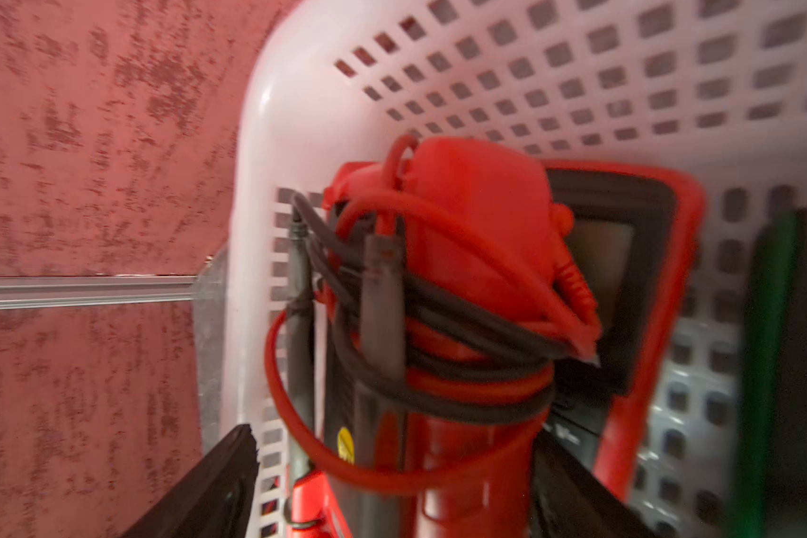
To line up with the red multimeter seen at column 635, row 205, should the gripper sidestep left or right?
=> right
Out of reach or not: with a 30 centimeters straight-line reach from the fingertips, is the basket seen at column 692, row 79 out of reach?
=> No.
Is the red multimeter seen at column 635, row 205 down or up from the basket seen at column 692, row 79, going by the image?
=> down
